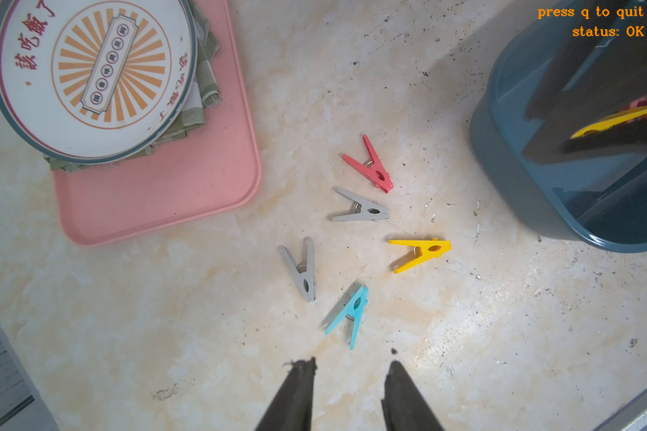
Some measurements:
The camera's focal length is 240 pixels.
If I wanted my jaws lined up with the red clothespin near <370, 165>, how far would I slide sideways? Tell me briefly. Approximately 1.2in right.
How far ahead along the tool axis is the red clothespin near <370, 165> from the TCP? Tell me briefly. Approximately 6.8in.
